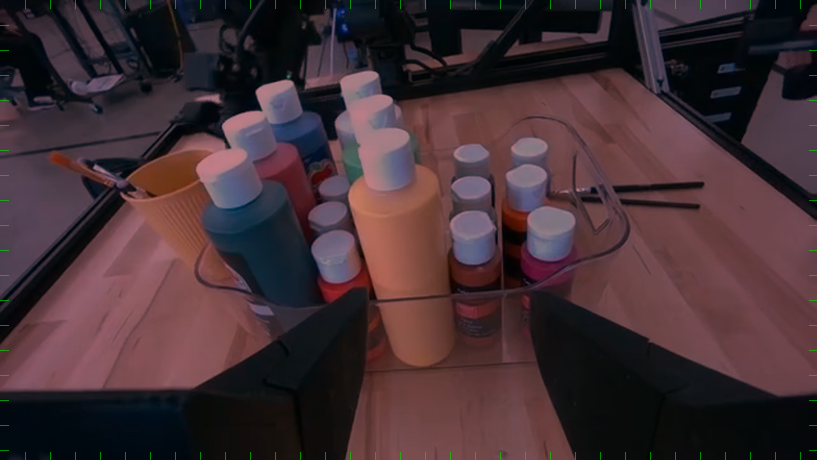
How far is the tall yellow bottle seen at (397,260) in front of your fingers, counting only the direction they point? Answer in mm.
roughly 106 mm
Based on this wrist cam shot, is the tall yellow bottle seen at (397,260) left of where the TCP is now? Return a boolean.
true
